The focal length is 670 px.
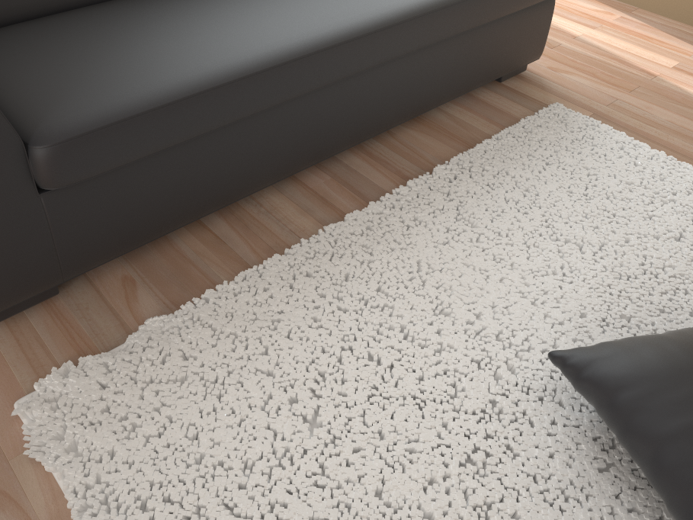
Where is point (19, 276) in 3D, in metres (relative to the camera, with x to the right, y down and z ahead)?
(-0.74, 0.04, 1.51)

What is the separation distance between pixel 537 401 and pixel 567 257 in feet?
1.62

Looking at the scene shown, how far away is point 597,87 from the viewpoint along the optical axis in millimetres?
2606

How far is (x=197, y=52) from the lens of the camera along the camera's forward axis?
1636 mm

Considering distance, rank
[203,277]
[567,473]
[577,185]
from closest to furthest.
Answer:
[567,473] → [203,277] → [577,185]

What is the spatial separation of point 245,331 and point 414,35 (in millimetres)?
1016

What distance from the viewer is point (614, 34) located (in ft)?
9.80

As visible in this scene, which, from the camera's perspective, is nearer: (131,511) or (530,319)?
(131,511)

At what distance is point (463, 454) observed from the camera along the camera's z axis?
1.38 meters

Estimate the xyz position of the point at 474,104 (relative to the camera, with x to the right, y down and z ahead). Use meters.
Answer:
(0.48, -0.58, 2.46)

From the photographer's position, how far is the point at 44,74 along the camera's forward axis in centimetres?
152

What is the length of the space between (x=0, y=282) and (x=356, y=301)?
2.66ft

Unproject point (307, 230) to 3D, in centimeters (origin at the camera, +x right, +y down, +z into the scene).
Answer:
(-11, -8, 189)

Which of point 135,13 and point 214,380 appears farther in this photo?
point 135,13

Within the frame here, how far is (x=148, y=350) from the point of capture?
1.52m

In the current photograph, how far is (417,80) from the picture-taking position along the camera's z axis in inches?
84.2

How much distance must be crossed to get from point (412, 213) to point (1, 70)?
1.12m

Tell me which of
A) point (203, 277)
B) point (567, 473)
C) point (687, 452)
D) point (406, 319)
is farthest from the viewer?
point (203, 277)

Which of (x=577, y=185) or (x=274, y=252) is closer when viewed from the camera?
(x=274, y=252)

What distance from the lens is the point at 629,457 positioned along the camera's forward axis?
140 centimetres

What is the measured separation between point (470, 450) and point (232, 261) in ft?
2.53

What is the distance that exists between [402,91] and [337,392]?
1.06 meters

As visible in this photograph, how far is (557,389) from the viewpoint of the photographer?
1511 mm
